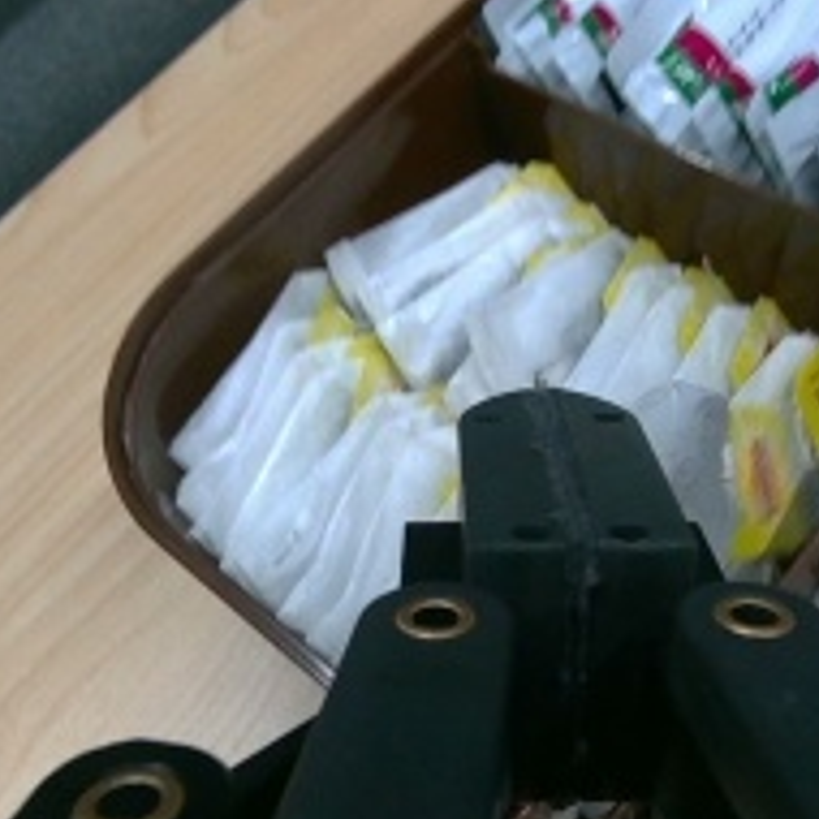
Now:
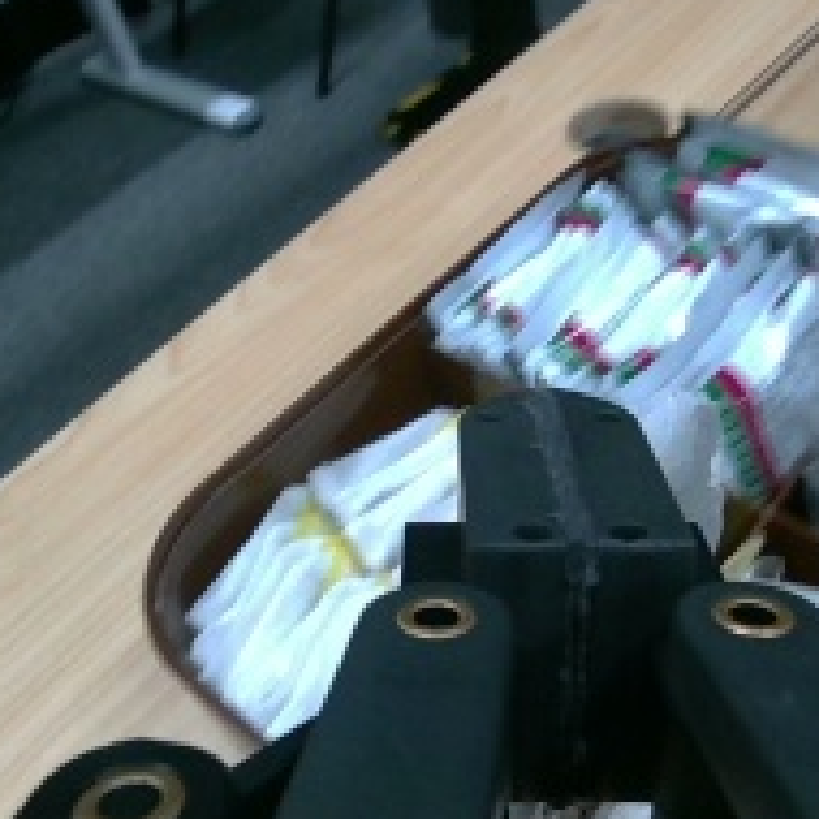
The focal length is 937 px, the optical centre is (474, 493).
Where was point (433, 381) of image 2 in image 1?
[490, 119]
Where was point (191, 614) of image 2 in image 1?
[176, 446]
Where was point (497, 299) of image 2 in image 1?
[581, 0]
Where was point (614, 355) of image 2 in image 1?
[758, 70]
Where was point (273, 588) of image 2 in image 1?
[285, 410]
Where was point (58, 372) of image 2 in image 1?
[43, 172]
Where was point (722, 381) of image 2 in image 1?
out of view
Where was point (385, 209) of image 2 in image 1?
out of view
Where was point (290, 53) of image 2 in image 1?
out of view
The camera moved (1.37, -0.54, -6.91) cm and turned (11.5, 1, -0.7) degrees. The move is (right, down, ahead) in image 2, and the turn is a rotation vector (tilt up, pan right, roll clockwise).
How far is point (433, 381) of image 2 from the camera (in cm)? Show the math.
Same point in image 1: (490, 119)
Lens distortion: small
Without the rotation = (490, 119) rotated by (-11.5, -1, 0.7) degrees = (476, 324)
Disparity in y = 324 − 381 = -57 px
Pixels from centre = 324 − 493 = -169 px
Depth = (focal length × move down − pixels from centre × move ahead) ÷ disparity = (937 × (-0.54) − (-169) × (-6.91)) ÷ (-57) = (-505.98 − 1167.79) ÷ (-57) = -1673.77 ÷ (-57) = 29.4 cm
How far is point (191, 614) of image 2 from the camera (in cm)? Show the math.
Same point in image 1: (176, 446)
Lens distortion: small
Without the rotation = (176, 446) rotated by (-11.5, -1, 0.7) degrees = (154, 632)
Disparity in x = 154 − 191 = -37 px
Pixels from centre = 154 − 474 = -320 px
Depth = (focal length × move right − pixels from centre × move ahead) ÷ disparity = (937 × 1.37 − (-320) × (-6.91)) ÷ (-37) = (1283.69 − 2211.2) ÷ (-37) = -927.51 ÷ (-37) = 25.1 cm
